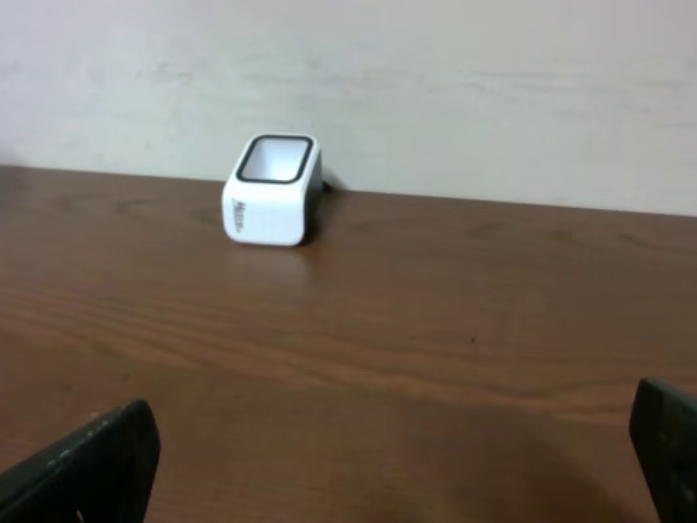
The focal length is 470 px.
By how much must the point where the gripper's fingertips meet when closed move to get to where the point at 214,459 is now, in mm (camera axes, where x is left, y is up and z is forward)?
(86, -83, 190)

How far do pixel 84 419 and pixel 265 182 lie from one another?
0.26 meters

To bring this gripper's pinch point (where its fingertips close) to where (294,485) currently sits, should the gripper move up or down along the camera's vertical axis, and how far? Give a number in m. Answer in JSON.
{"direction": "down", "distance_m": 0.092}

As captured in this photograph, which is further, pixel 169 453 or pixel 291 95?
pixel 291 95

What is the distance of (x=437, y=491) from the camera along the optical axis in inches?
10.21

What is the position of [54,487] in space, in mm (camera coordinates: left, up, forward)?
(42, -32, 70)

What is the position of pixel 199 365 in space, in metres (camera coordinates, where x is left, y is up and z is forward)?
(0.109, -0.077, 0.356)

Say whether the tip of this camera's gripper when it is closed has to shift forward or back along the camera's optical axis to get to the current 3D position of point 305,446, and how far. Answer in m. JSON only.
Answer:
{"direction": "forward", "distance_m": 0.195}

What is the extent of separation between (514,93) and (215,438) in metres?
0.46

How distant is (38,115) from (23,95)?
29 mm

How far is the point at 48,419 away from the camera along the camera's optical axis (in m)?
0.32

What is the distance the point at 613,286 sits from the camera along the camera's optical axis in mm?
419

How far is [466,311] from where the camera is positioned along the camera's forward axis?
1.307 feet

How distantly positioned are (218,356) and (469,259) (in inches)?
10.11

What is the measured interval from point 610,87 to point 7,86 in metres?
0.77

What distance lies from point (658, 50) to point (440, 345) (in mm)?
389

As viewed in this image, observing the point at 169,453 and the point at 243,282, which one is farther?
the point at 243,282

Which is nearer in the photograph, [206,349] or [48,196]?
[206,349]

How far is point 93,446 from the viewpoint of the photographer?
0.08 m

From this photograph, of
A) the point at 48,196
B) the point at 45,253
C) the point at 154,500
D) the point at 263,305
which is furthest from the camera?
the point at 48,196

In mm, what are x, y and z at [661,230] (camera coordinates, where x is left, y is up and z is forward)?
(-357, 36, 510)

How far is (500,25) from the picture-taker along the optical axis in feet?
1.59

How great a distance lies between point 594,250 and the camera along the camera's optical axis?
477 mm

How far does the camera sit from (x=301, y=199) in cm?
47.1

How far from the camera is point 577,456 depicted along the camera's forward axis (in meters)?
0.27

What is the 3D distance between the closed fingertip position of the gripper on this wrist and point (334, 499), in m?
0.19

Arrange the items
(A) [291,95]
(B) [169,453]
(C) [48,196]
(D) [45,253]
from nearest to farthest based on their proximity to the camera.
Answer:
(B) [169,453], (D) [45,253], (A) [291,95], (C) [48,196]
